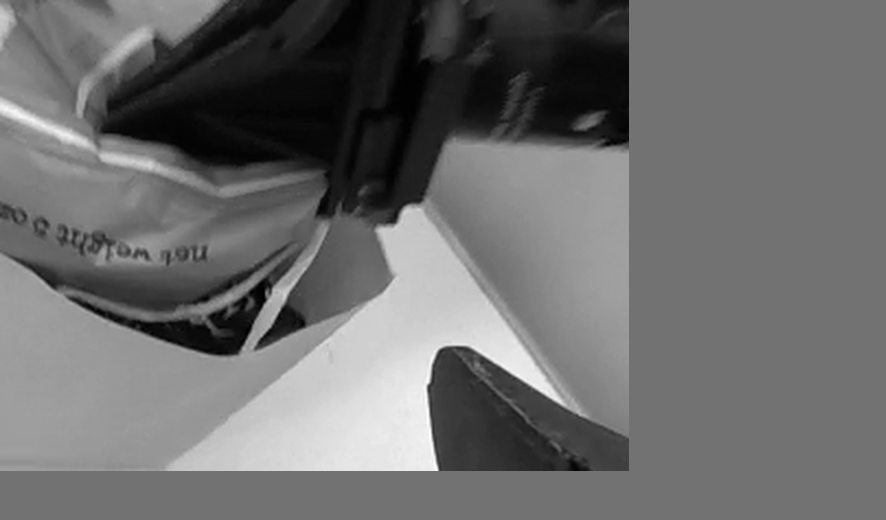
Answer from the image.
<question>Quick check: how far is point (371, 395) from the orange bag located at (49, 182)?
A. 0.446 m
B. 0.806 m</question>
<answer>A</answer>
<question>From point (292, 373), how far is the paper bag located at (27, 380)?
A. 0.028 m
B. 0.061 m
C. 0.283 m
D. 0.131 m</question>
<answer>C</answer>
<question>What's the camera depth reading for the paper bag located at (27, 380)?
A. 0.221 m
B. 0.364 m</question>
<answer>B</answer>
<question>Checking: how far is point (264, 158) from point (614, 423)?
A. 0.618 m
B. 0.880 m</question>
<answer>A</answer>
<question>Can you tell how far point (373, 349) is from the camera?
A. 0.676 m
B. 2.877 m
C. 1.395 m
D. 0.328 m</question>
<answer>A</answer>
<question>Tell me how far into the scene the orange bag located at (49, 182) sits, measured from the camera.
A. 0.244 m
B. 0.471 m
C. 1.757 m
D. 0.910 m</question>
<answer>A</answer>
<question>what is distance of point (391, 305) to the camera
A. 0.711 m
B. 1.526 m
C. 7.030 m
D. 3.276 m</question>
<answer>A</answer>
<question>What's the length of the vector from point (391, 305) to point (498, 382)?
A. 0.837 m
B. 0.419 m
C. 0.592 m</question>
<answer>C</answer>
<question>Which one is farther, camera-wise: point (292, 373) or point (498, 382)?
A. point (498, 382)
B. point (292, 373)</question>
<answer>B</answer>
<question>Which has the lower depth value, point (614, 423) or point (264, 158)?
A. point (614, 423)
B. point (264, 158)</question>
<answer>B</answer>
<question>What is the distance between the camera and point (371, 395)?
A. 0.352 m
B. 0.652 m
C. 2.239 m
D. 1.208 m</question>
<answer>B</answer>
